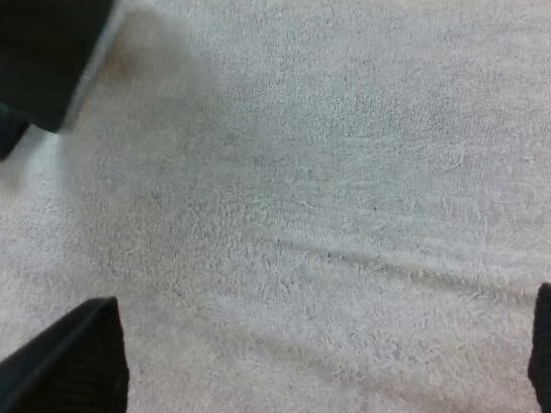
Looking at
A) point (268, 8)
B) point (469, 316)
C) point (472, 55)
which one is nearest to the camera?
point (469, 316)

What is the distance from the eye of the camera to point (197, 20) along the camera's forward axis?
527 millimetres

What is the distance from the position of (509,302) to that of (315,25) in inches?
10.01

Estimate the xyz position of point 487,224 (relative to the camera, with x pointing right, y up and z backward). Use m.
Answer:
(0.128, -0.011, -0.369)

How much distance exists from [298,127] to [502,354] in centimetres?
20.7

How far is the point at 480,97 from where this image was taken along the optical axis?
1.319ft

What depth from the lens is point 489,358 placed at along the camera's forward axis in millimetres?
342

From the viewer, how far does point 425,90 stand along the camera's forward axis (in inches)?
16.52

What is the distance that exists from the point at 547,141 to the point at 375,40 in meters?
0.145

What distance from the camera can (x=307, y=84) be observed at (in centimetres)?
46.0

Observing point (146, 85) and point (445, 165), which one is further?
point (146, 85)

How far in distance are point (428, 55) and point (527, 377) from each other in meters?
0.223

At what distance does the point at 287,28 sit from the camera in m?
0.487

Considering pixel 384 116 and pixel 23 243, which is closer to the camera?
pixel 384 116

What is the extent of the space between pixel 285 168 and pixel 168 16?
20.1cm

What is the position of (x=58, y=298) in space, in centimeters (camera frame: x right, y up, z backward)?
(-16.4, -6.9, -47.2)

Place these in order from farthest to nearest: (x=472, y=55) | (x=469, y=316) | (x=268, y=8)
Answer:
(x=268, y=8)
(x=472, y=55)
(x=469, y=316)

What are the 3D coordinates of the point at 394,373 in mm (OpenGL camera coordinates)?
(69, -97, -359)

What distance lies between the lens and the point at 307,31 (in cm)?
47.8

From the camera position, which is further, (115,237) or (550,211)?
(115,237)

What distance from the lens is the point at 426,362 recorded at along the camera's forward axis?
1.163ft

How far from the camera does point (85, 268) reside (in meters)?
0.473

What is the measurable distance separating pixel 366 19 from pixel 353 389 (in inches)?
10.52
